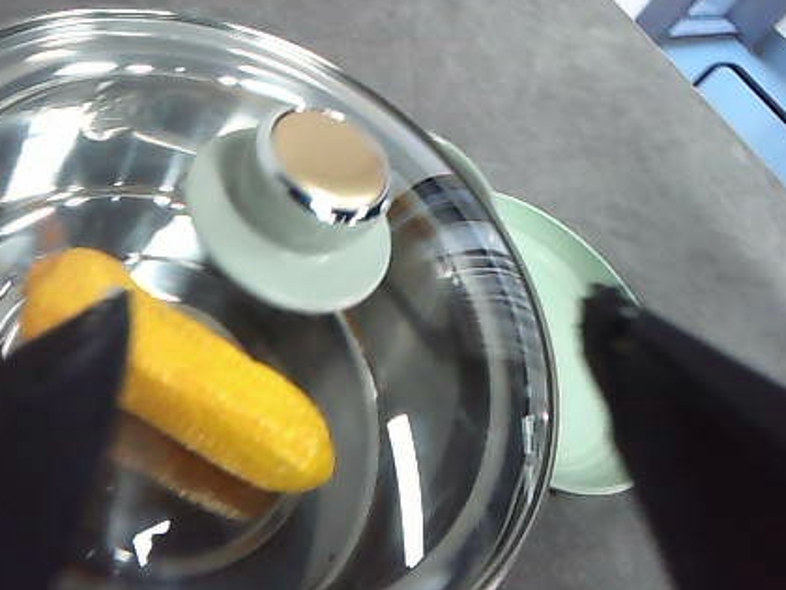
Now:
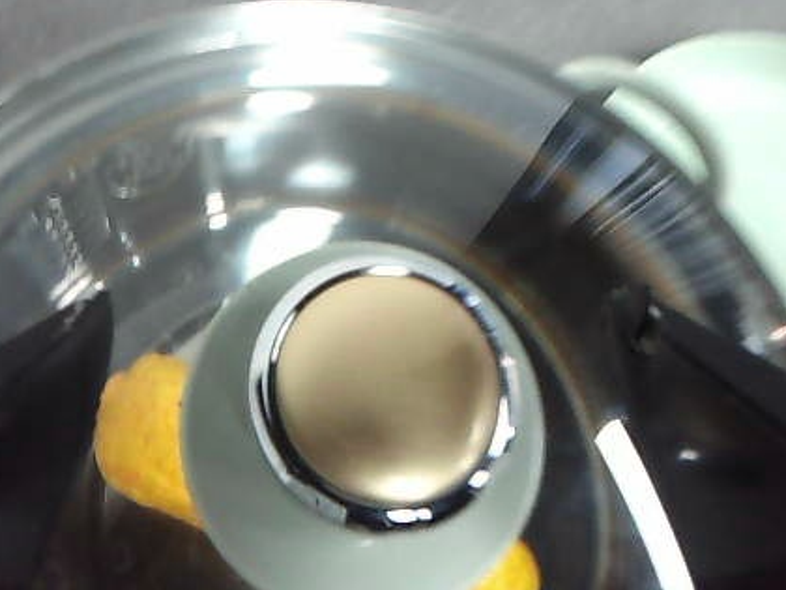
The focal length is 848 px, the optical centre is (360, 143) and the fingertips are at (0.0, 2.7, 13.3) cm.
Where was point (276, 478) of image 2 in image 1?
[262, 178]
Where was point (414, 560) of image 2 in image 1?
[314, 271]
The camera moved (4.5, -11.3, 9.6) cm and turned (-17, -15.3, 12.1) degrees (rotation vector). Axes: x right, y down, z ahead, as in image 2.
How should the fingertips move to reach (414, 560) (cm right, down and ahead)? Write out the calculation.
In image 1: (314, 271)
Lens distortion: small
Without the rotation = (314, 271) rotated by (17, 15.3, -12.1) degrees = (545, 0)
Shift in y = 0 - 560 = -560 px
Pixels from centre = 0 - 143 = -143 px
Depth = (focal length * move down - pixels from centre * move ahead) / shift = (848 * (-11.3) - (-143) * 9.6) / (-560) = (-9582.4 - (-1372.8)) / (-560) = -8209.6 / (-560) = 14.7 cm
Right of the camera = (x - centre x) * depth / focal length = (414 - 360) * 14.7 / 848 = 0.9 cm
Down from the camera = (y - centre y) * depth / focal length = (560 - 143) * 14.7 / 848 = 7.2 cm
Offset = (right, down, depth) - fingertips = (0.9, 7.2, 14.7) - (0.0, 2.7, 13.3) = (0.9, 4.5, 1.4) cm
Between the fingers? no
